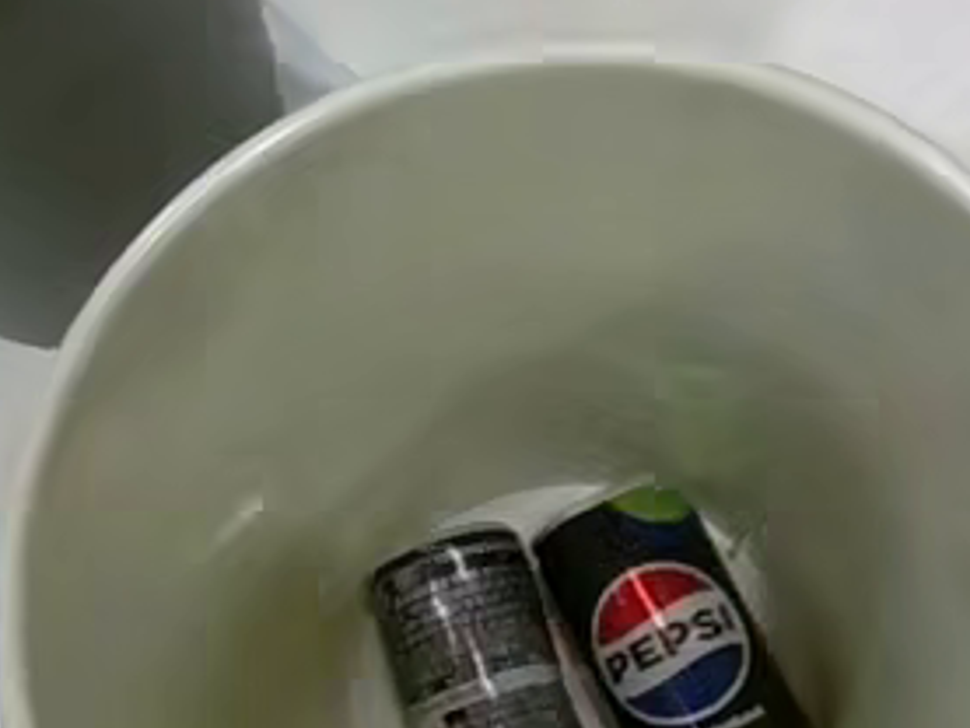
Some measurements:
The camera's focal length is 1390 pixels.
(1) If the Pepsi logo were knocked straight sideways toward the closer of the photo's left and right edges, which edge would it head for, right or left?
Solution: right
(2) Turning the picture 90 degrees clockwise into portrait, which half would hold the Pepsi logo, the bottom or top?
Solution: bottom
